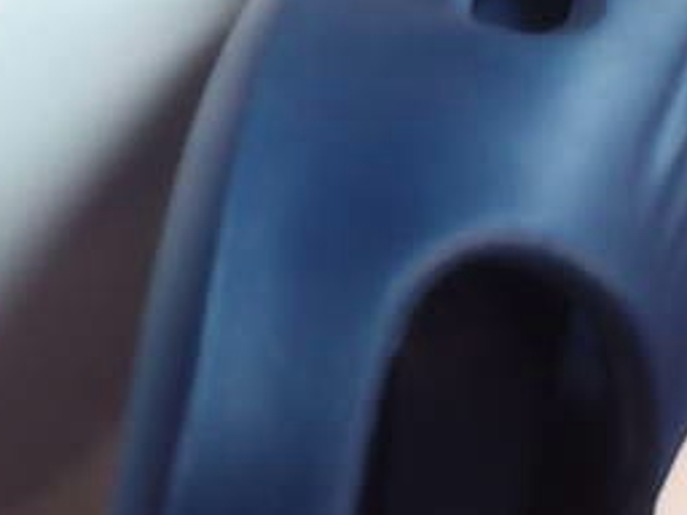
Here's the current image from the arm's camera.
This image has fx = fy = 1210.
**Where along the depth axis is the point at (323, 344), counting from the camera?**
Approximately 3.4 in.

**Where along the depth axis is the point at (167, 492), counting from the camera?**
Approximately 3.2 in.

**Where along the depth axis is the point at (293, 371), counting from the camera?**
Approximately 3.4 in.

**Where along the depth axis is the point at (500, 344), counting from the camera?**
Approximately 5.0 in.

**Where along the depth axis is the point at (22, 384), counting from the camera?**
Approximately 8.2 in.

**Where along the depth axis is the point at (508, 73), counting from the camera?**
Approximately 4.0 in.

